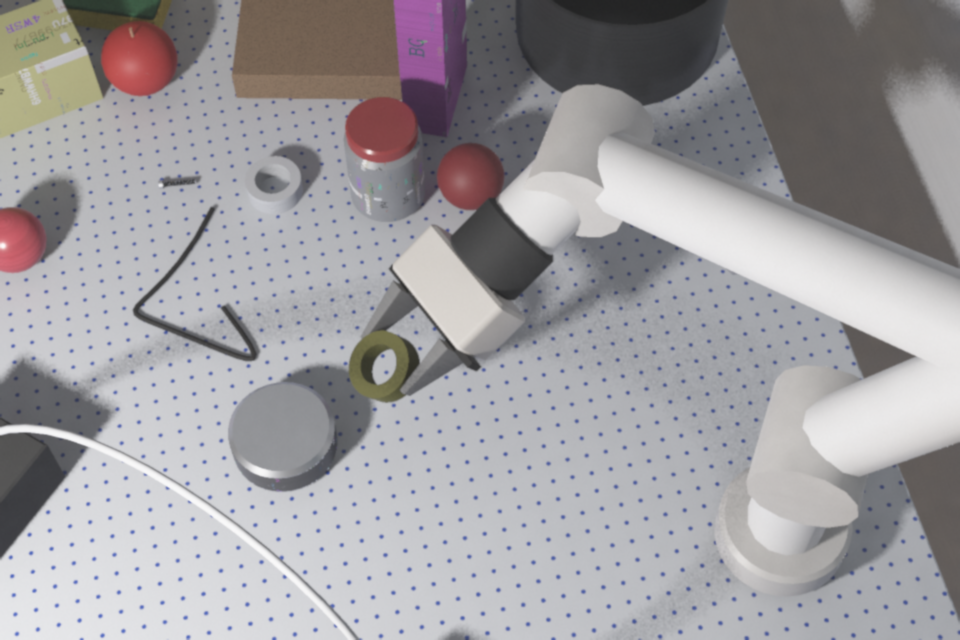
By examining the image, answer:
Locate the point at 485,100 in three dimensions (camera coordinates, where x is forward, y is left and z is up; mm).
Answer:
(1452, -5, 203)

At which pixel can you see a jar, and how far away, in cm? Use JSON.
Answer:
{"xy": [384, 159], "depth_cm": 130.2}

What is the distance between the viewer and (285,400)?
1257 mm

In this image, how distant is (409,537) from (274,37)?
0.500m

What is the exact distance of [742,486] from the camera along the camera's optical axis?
1.217m

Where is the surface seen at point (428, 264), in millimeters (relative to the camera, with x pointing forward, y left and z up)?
(1195, 39, 42)

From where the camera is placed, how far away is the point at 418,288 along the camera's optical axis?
47.01 inches

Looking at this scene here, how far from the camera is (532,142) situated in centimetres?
142.8

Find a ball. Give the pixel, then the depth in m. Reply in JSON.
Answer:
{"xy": [20, 240], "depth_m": 1.320}

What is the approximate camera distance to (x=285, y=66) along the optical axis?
4.694 ft

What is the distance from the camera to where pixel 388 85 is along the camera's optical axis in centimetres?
143.4

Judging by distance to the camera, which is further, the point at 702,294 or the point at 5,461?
the point at 702,294

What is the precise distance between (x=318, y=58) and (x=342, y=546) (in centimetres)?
46.6

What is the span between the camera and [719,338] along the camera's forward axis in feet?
4.342

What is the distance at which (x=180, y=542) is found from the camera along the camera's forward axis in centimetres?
123.4

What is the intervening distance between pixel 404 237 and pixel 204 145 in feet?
0.690

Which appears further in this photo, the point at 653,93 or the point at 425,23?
the point at 653,93

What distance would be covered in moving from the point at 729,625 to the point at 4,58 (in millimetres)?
790

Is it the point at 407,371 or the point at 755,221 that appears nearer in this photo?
the point at 755,221
